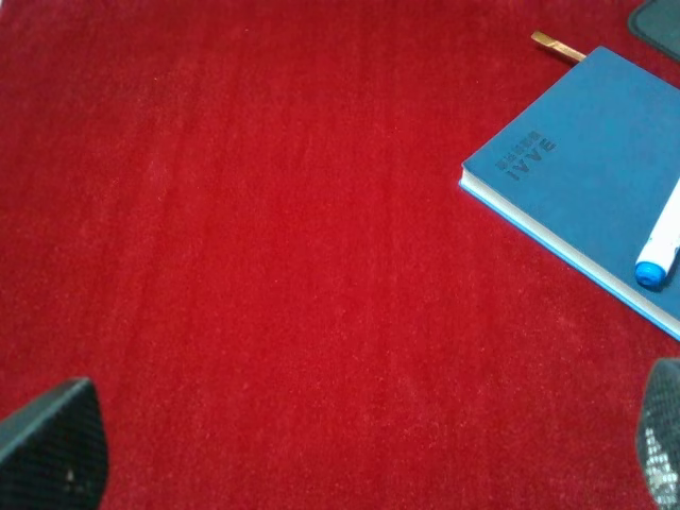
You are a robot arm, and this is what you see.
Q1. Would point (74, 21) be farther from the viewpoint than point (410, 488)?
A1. yes

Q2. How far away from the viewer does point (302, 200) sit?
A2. 415 mm

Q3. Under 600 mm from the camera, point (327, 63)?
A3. yes

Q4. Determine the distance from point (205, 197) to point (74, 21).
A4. 208 mm

